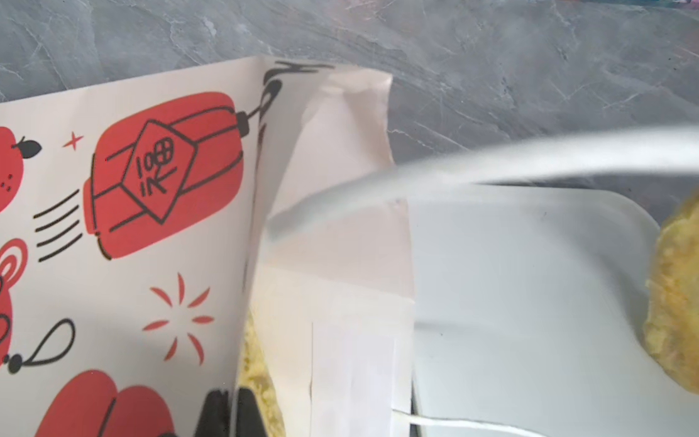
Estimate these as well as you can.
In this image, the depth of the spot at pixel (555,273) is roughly 14.6 inches.
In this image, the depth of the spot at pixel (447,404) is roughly 12.0 inches.
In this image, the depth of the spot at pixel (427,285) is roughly 13.1 inches.
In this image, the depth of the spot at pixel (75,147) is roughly 6.8 inches.
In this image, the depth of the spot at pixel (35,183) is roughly 6.7 inches.
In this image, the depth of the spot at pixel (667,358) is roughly 13.8 inches.
